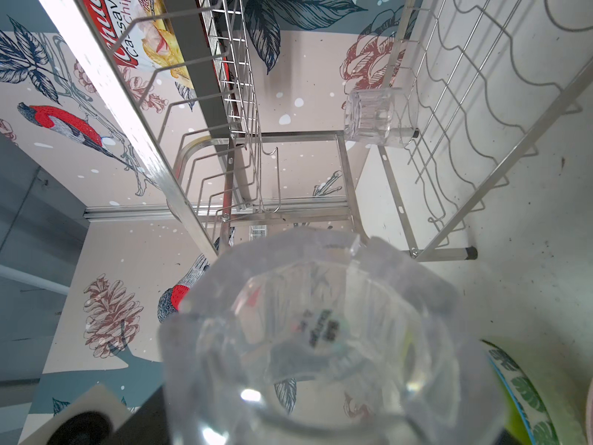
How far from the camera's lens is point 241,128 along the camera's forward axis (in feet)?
1.428

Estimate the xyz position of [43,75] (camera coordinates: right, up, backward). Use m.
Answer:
(-0.527, 0.289, -0.556)

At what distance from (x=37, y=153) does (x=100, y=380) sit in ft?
1.999

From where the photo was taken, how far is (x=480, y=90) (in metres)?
0.287

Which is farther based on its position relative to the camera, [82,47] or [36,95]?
[36,95]

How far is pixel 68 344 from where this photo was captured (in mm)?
776

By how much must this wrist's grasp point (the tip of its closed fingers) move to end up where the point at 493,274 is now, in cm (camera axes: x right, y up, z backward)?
(23.2, -0.9, -19.0)

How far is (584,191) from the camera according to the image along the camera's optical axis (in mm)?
188

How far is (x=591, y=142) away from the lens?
0.181m

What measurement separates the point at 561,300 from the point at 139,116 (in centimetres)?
35.2

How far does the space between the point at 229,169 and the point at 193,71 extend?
13.8cm

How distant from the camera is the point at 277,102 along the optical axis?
0.617 metres

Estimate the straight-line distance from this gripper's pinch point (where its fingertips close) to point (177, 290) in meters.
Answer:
0.855

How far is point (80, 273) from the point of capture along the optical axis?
0.865m

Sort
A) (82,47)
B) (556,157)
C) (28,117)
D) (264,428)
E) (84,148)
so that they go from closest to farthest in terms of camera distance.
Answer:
(264,428)
(82,47)
(556,157)
(28,117)
(84,148)

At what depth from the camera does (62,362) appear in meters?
0.757

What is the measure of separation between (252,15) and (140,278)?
0.786 meters

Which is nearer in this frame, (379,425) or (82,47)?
(379,425)

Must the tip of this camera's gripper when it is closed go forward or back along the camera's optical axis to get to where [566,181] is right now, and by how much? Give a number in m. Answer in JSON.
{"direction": "forward", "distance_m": 0.105}

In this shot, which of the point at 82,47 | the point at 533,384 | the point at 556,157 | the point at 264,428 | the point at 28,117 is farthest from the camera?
the point at 28,117

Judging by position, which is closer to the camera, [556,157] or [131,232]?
[556,157]

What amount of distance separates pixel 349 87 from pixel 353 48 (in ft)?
0.272

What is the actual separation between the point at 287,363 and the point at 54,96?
80.1cm

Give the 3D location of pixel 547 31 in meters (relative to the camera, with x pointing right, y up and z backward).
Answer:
(0.228, 0.163, -0.209)

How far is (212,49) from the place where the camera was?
351 mm

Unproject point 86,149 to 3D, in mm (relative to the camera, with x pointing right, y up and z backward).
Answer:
(-569, 188, -720)

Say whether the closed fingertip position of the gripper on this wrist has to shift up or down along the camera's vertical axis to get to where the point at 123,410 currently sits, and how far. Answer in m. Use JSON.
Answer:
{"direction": "down", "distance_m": 0.034}
